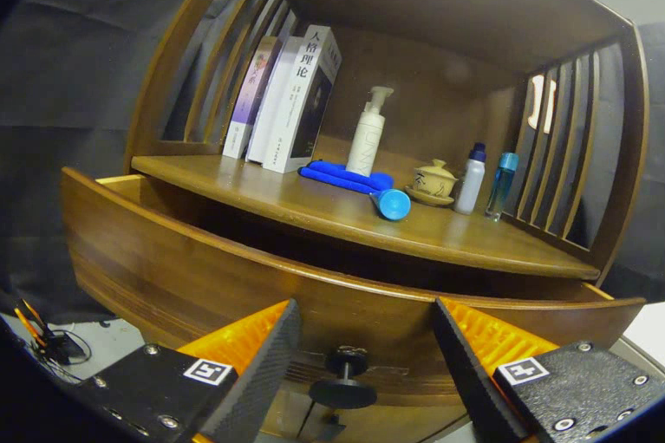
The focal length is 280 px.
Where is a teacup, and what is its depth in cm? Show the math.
Pixel: (433, 183)
Endpoints: (414, 176), (454, 187)
Span in pixels = √((454 - 414)² + (187 - 176)²) = 41 px
Physical span ≈ 7.2 cm
Depth = focal length × physical span / span in pixels = 280 × 7.2 / 41 = 49.2 cm
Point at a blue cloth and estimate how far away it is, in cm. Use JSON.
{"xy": [344, 176], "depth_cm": 42.4}
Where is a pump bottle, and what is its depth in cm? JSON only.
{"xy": [368, 133], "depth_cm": 46.0}
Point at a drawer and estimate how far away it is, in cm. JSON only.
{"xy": [211, 278], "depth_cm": 14.3}
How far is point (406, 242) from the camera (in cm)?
22.8
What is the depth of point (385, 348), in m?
0.146
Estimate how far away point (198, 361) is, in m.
0.063
